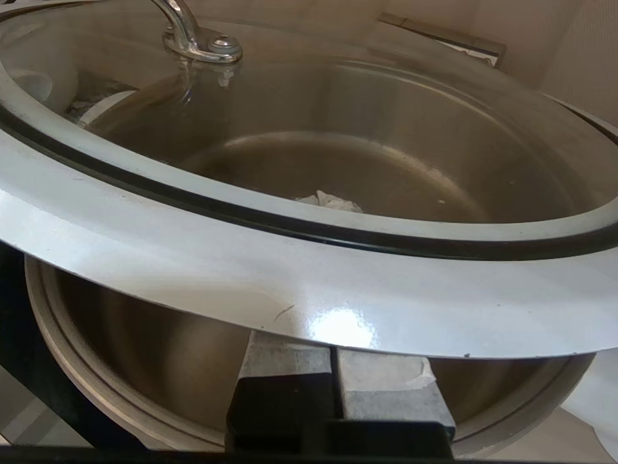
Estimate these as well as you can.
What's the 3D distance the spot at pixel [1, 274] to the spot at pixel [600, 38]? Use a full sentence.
The direct distance between the spot at pixel [1, 274] and the spot at pixel [600, 38] works out to 52.5 cm.
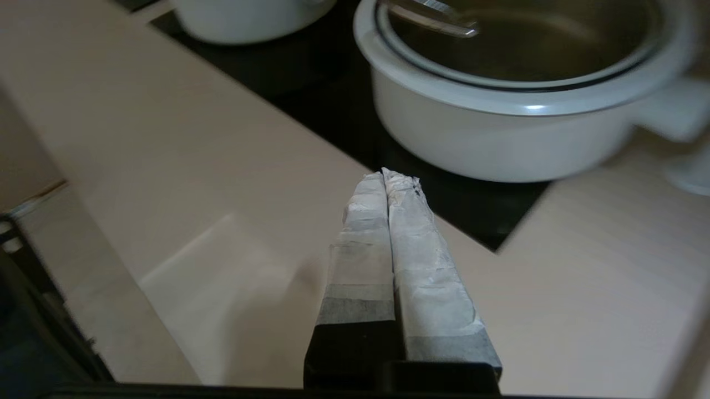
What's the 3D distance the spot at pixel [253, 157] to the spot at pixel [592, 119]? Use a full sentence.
The direct distance between the spot at pixel [253, 157] and the spot at pixel [592, 119] works out to 37.1 cm.
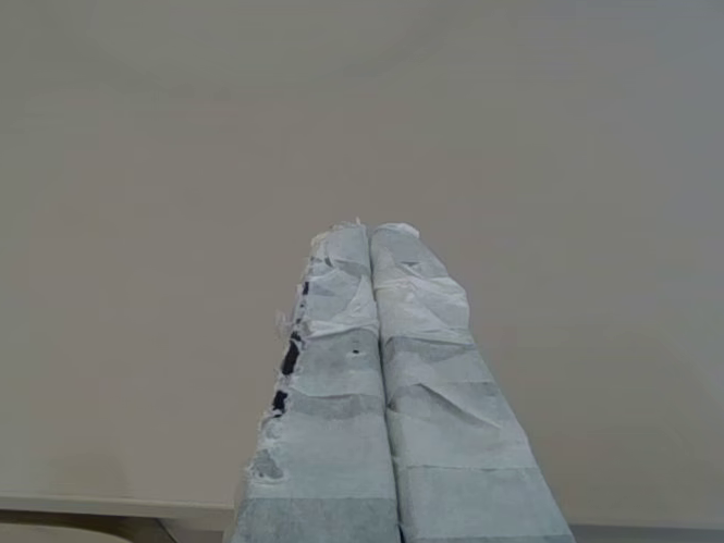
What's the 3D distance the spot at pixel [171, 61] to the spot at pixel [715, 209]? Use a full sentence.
The direct distance between the spot at pixel [171, 61] and the spot at pixel [715, 209] works out to 24.0 cm.
